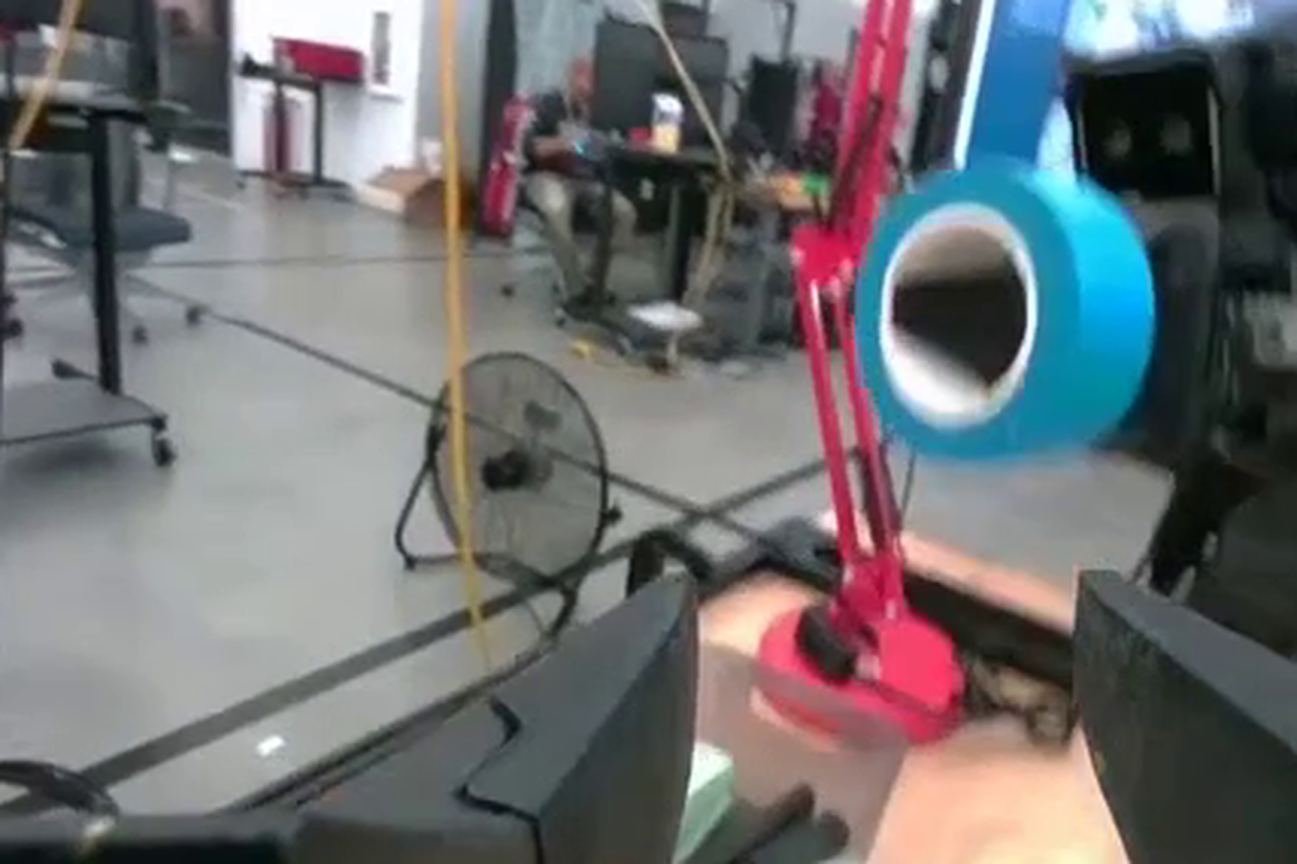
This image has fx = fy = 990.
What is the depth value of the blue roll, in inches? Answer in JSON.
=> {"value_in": 7.6}
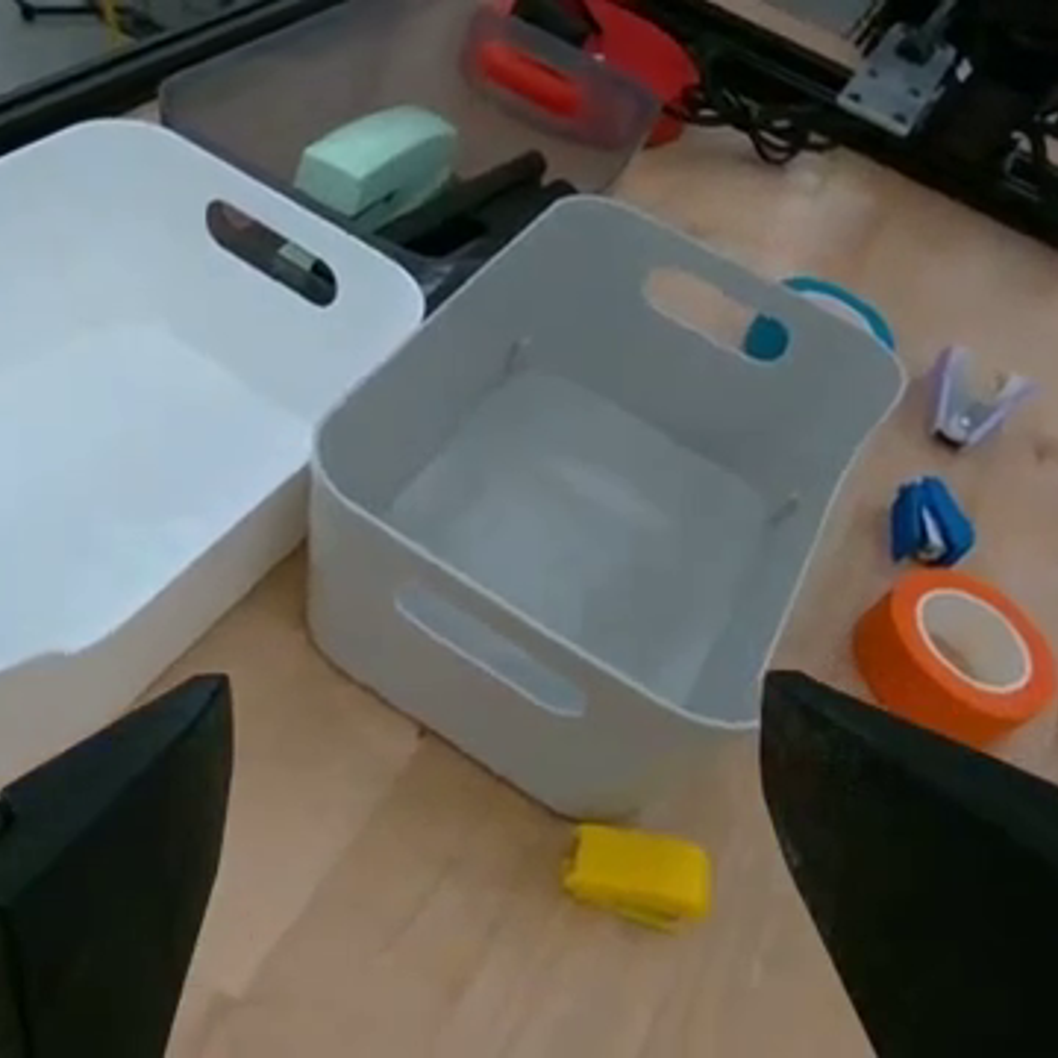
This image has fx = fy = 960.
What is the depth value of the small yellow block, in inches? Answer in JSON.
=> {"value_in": 10.2}
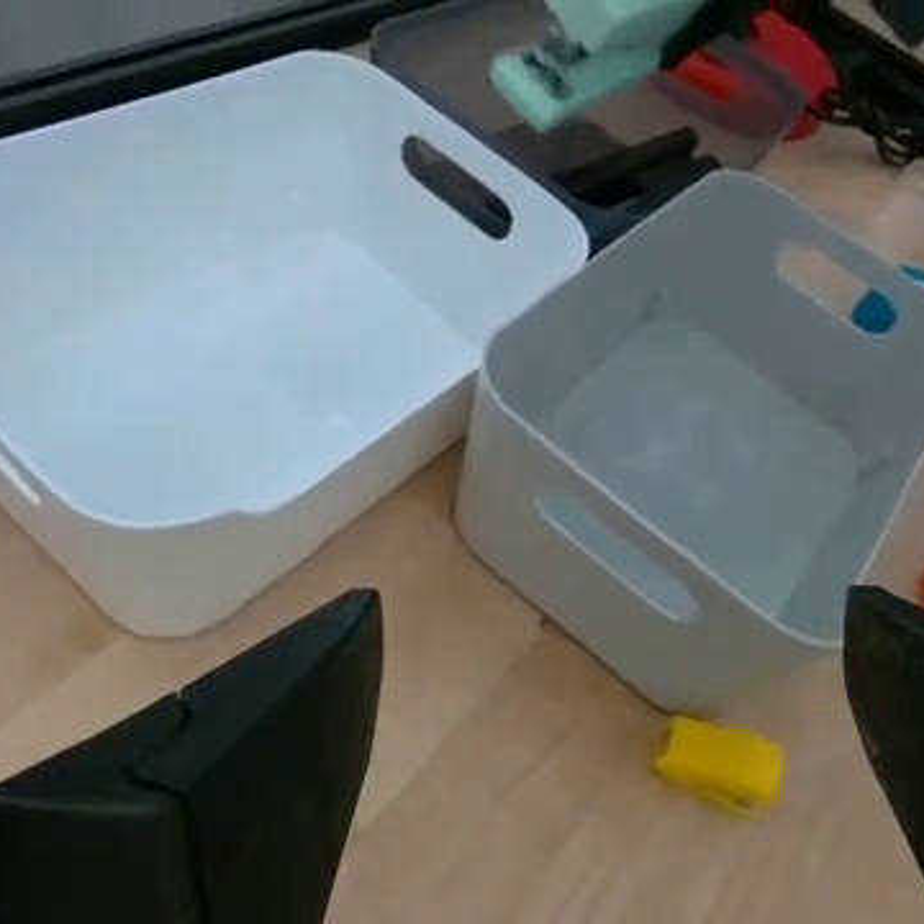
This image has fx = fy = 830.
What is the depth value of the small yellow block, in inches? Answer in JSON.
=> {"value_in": 10.2}
